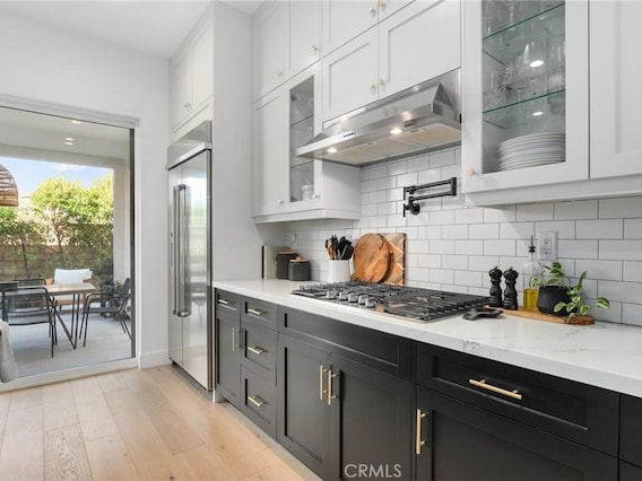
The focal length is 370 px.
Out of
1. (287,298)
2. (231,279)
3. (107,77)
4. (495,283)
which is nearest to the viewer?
(495,283)

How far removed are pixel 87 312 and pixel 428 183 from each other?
10.9 feet

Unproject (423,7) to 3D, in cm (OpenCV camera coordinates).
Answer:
(48, -109, 172)

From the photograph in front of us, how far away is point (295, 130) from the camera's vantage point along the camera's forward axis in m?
2.64

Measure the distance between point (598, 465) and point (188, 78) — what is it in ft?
12.2

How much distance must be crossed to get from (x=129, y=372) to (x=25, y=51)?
2.89 meters

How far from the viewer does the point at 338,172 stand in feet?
8.17

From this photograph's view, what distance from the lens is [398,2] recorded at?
1836 mm

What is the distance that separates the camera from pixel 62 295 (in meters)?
3.44

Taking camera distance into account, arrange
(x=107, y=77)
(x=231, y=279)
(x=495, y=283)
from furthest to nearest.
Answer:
(x=107, y=77), (x=231, y=279), (x=495, y=283)

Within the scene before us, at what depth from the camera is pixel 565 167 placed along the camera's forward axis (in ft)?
4.07

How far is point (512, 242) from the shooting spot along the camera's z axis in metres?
1.71

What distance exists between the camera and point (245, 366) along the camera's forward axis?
7.95ft

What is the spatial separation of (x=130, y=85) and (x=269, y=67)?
63.6 inches

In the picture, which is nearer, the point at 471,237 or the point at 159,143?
the point at 471,237

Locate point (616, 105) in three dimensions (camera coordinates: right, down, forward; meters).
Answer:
(0.92, -0.42, 1.12)

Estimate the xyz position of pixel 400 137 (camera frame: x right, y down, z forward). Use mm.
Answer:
(408, -526, 1883)

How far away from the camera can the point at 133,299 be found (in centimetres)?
379

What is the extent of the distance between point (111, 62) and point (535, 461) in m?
4.22

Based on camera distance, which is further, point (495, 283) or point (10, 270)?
point (10, 270)

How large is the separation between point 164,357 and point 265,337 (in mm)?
2004

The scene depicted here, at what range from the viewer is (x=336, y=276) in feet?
8.32

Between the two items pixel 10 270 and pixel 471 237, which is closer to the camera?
pixel 471 237
